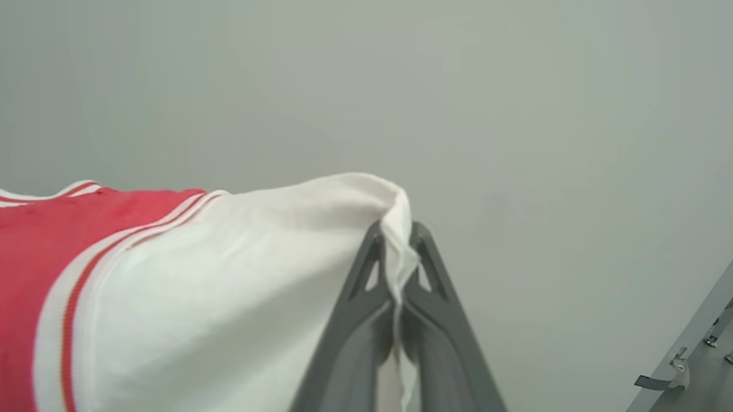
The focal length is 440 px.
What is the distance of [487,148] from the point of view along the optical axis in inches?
19.08

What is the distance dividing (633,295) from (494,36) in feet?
1.18

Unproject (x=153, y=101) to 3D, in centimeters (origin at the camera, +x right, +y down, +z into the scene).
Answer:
(-26.0, -12.8, 54.2)

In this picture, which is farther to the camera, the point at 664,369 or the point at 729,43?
the point at 664,369

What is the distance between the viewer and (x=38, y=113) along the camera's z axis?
1.917ft

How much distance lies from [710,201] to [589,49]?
218 mm

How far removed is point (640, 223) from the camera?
1.596ft

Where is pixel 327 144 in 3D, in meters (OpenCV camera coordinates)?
(-0.046, -0.072, 0.520)

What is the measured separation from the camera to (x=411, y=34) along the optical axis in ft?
1.47

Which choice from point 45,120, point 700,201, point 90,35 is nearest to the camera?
point 700,201

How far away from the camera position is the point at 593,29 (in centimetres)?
41.2

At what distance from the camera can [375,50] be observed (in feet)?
1.52

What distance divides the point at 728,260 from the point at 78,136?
2.685ft

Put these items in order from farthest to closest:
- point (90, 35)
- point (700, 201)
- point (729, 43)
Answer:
point (90, 35) > point (700, 201) > point (729, 43)

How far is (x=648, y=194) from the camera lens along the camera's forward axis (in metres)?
0.47

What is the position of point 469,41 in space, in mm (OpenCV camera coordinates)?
(105, -168, 441)

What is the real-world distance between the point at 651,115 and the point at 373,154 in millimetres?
297

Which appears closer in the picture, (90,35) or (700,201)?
(700,201)

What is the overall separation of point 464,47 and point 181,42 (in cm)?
31.9

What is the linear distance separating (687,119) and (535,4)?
0.20m

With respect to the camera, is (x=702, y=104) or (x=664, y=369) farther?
(x=664, y=369)

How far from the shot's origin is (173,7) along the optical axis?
19.08 inches

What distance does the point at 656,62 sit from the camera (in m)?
0.41
